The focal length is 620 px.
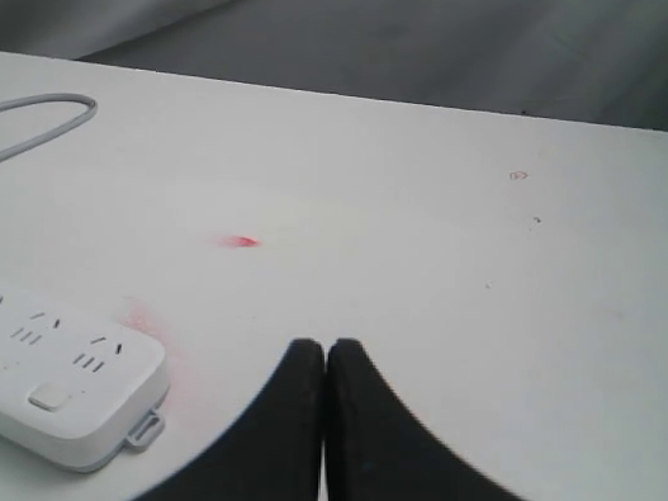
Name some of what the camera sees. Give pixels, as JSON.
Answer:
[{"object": "grey cord", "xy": [13, 107]}]

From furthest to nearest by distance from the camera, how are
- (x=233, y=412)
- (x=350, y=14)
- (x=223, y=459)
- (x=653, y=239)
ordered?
1. (x=350, y=14)
2. (x=653, y=239)
3. (x=233, y=412)
4. (x=223, y=459)

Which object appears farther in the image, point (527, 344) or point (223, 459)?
point (527, 344)

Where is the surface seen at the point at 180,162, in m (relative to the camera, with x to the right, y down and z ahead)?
(-0.136, -0.078, 0.550)

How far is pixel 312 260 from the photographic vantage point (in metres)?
0.44

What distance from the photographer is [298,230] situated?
47.1 cm

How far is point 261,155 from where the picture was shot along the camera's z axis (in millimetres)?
566

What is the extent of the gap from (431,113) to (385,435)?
60.3 centimetres

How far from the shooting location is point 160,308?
39.4 cm

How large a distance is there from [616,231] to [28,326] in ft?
1.35

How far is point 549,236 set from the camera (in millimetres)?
477

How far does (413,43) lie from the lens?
96.8 centimetres

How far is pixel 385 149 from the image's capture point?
1.922ft

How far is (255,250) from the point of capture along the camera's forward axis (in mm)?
448

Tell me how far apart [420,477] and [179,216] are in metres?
0.43

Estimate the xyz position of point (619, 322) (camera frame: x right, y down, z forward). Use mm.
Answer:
(178, 45, 401)

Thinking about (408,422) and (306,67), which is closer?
(408,422)

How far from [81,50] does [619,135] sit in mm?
881
